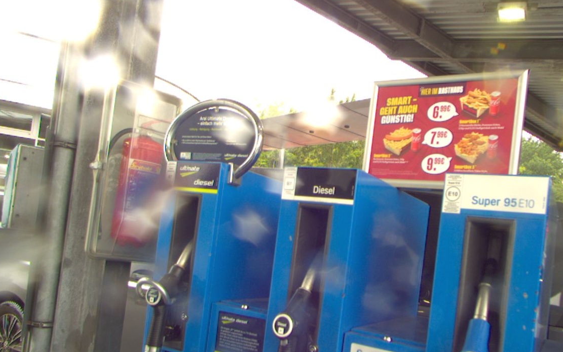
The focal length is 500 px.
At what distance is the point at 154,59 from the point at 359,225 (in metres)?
1.23

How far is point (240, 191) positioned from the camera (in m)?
1.49

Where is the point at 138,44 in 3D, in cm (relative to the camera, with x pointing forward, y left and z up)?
(199, 55, 48)

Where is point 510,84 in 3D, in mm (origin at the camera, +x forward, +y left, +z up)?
(1175, -531, 202)

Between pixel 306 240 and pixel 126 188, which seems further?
pixel 126 188

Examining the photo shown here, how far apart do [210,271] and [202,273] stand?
77 millimetres

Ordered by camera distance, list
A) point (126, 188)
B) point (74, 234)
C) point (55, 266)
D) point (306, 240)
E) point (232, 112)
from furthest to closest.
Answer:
point (55, 266) > point (74, 234) > point (126, 188) > point (306, 240) > point (232, 112)

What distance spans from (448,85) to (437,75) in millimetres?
81

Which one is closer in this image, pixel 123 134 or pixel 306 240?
pixel 306 240

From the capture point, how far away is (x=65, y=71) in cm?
213

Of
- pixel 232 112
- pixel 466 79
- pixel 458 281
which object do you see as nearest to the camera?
pixel 466 79

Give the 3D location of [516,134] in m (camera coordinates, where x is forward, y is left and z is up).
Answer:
(1.18, -0.56, 0.09)

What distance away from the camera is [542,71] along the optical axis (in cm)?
127

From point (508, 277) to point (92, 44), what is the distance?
1.91 meters

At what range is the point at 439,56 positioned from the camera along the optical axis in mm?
1420

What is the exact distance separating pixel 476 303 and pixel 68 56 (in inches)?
81.2

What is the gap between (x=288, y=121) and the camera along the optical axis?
1428 centimetres

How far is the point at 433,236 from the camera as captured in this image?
1.39 meters

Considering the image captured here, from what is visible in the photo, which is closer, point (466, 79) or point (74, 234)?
point (466, 79)

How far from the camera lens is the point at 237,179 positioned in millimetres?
1404

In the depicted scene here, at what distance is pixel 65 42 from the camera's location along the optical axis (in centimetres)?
215

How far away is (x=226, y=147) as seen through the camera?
4.89 feet

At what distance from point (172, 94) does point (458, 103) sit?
1.11 meters
